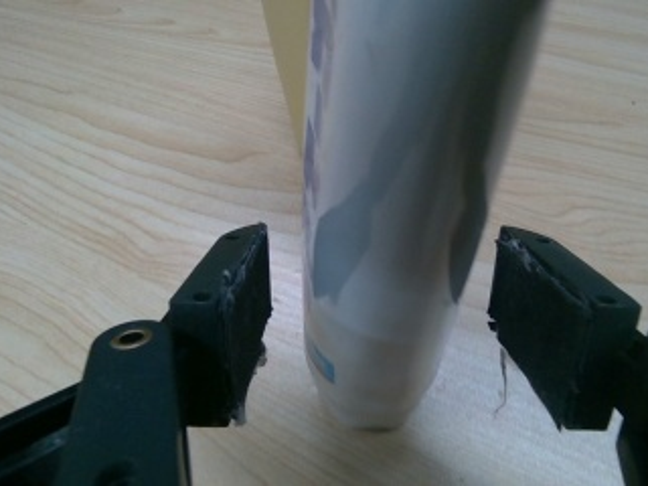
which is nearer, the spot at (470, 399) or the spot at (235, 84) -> The spot at (470, 399)
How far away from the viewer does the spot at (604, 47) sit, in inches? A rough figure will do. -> Approx. 11 inches
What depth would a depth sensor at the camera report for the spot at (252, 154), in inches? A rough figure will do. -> Approx. 9 inches
